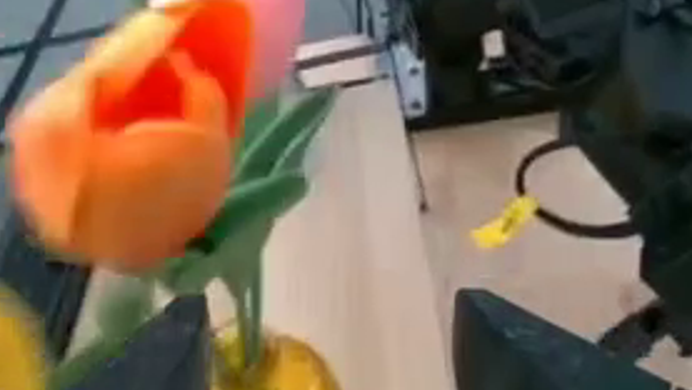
Compared to the spot at pixel x=615, y=181, how much farther from the lens is the spot at pixel x=78, y=286 (cm)?
Answer:
28.9 cm
Going by depth from the camera, is the spot at pixel x=580, y=253 the nearer one relative to the spot at pixel x=398, y=226? Answer yes or no.
Answer:
No
depth from camera for the spot at pixel x=36, y=31
(in cm)
Answer:
305.3 cm
Camera distance of the spot at pixel x=460, y=236 (cm)?
Answer:
71.3 cm
Where along the depth axis is the spot at pixel x=598, y=103, counting from the camera (cm)?
Answer:
44.5 cm
